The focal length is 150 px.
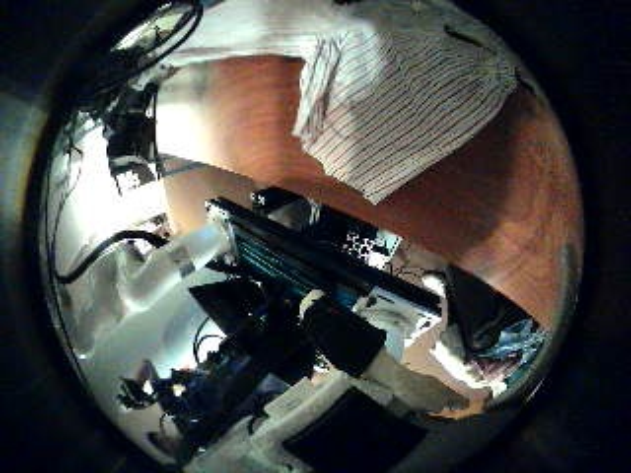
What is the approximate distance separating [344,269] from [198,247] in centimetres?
33.2

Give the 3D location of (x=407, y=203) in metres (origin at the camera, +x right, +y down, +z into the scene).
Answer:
(0.073, -0.022, 0.099)

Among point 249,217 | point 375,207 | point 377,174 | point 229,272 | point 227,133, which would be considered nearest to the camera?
point 377,174

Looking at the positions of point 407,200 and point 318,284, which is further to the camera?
point 318,284

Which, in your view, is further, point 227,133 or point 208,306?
point 208,306

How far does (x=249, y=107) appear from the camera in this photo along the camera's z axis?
5.00 inches

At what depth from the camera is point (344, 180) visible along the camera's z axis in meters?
0.11

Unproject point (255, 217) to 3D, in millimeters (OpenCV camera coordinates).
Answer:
(-126, -34, 327)

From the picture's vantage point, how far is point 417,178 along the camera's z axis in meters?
0.09

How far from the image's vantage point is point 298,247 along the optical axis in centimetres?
26.6

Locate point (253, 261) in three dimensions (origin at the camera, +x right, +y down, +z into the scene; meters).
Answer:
(-0.150, 0.075, 0.374)

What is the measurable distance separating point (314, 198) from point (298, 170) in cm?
3.0

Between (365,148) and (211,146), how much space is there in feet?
0.77

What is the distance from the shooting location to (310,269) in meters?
0.27

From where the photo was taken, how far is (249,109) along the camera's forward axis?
0.13m

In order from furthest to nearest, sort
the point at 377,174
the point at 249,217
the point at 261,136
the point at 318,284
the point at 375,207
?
the point at 249,217, the point at 318,284, the point at 261,136, the point at 375,207, the point at 377,174

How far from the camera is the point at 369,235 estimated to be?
243 mm

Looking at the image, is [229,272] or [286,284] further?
[229,272]

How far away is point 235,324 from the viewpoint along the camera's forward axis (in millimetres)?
298

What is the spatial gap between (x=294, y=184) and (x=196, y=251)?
0.31 metres

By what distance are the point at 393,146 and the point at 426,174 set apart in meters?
0.03

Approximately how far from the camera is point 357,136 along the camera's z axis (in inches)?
3.36

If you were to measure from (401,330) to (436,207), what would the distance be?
0.718 ft
